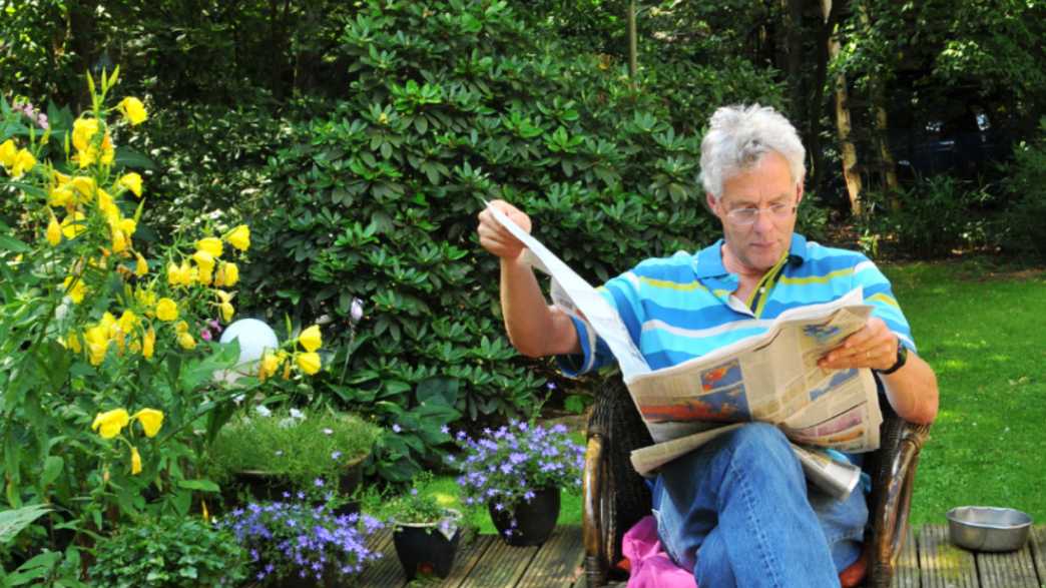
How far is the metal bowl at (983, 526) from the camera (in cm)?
319.1
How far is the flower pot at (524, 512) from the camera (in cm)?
351.8
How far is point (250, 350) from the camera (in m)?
4.348
